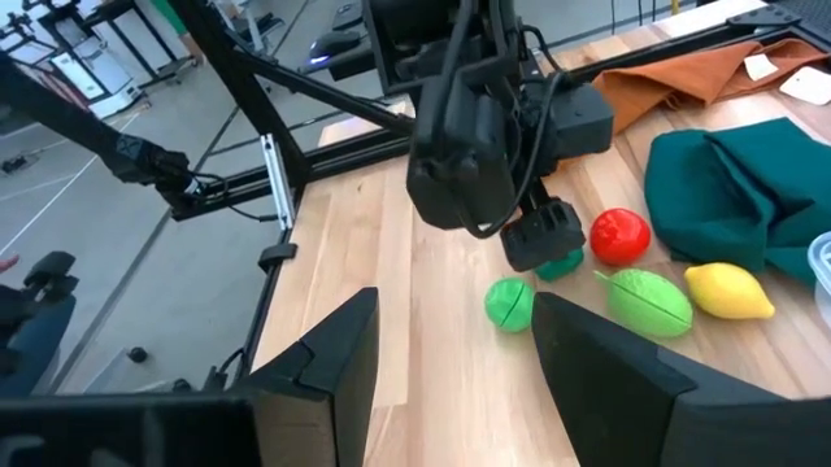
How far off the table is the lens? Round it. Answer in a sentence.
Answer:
The camera is at 37 centimeters.
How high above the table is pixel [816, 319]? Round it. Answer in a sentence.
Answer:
Its height is 0 centimeters.
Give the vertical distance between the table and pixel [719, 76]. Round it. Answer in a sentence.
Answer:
Its height is 3 centimeters.
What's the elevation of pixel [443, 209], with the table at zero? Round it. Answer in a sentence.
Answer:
It's 21 centimeters up.
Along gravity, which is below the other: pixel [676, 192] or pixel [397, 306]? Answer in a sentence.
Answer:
It's pixel [397, 306].
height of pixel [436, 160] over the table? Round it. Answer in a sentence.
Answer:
Its height is 24 centimeters.
